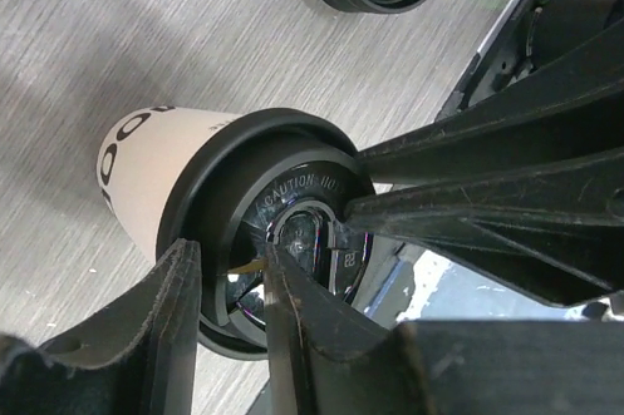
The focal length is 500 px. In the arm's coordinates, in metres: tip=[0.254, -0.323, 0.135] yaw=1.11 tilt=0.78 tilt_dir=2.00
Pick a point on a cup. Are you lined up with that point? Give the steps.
Cup: pixel (232, 183)
Spot straight below the gripper: (229, 249)
Offset right in the image ~ 0.005 m
Offset up in the image ~ 0.019 m
Image right, in the arm's axes = (cos(yaw), sin(yaw)) = (cos(1.11), sin(1.11)) = (0.445, 0.896)
Image up, in the arm's axes = (-sin(yaw), cos(yaw)) = (-0.896, 0.445)
Move = offset right * image right + offset up * image up = 0.005 * (0.445, 0.896) + 0.019 * (-0.896, 0.445) = (-0.015, 0.013) m
Target = tip + move = (0.254, -0.323) + (-0.015, 0.013) = (0.239, -0.310) m
Length of the move = sqrt((-0.015)**2 + 0.013**2) = 0.01985 m
Lined up (within 0.02 m)? 0.01985 < 0.02, so yes
